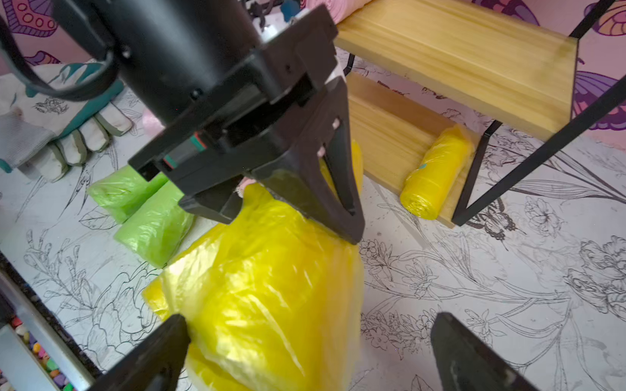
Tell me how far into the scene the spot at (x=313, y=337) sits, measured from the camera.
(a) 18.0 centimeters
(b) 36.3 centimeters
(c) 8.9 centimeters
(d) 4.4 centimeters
c
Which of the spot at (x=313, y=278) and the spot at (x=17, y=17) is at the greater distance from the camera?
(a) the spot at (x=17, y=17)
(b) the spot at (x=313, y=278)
a
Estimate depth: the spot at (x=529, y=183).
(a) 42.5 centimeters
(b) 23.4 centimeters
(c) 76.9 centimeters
a
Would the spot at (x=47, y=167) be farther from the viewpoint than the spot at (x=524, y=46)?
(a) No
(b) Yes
b
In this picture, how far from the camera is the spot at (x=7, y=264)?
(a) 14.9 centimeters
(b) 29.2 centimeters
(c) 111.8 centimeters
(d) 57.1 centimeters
b
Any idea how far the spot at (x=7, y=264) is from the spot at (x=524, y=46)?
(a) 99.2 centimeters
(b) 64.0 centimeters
b
